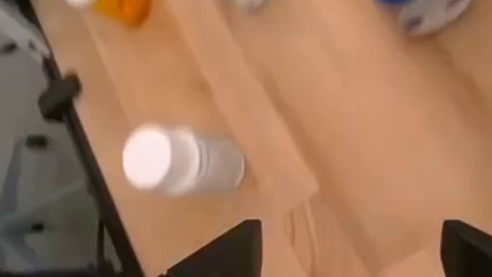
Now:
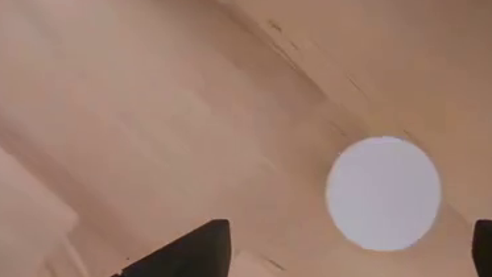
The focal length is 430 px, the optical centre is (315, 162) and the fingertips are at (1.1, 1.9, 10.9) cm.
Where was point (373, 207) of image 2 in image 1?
out of view
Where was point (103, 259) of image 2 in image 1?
[327, 222]
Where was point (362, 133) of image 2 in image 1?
out of view
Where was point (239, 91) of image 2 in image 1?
[457, 135]
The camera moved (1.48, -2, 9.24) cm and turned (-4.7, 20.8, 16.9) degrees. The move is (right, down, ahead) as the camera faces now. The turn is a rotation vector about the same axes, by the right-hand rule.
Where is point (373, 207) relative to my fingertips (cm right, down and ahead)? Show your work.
Match in image 1: out of view, so can't triangulate
Depth ~ 16.5 cm
Right of the camera = (x - centre x) * depth / focal length = (373 - 315) * 16.5 / 430 = 2.2 cm
Down from the camera = (y - centre y) * depth / focal length = (207 - 162) * 16.5 / 430 = 1.7 cm
From the fingertips = (right, down, depth) - fingertips = (2.2, 1.7, 16.5) - (1.1, 1.9, 10.9) = (1.1, -0.2, 5.6) cm
If I closed now, would that point be between the fingertips? no
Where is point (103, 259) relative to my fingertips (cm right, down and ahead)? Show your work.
Match in image 1: (327, 222)
Lens distortion: small
Corrected for the turn = (327, 222) rotated by (4.7, -20.8, -16.9) degrees = (181, 206)
Parallax in x = 181 - 103 = 78 px
Pixels from centre = 181 - 315 = -134 px
Depth = (focal length * move right - pixels from centre * move ahead) / parallax = (430 * 1.48 - (-134) * 9.24) / 78 = (636.4 - (-1238.16)) / 78 = 1874.56 / 78 = 24.0 cm
Right of the camera = (x - centre x) * depth / focal length = (103 - 315) * 24.0 / 430 = -11.8 cm
Down from the camera = (y - centre y) * depth / focal length = (259 - 162) * 24.0 / 430 = 5.4 cm
From the fingertips = (right, down, depth) - fingertips = (-11.8, 5.4, 24.0) - (1.1, 1.9, 10.9) = (-12.9, 3.5, 13.1) cm
If I closed now, would that point be between the fingertips? no
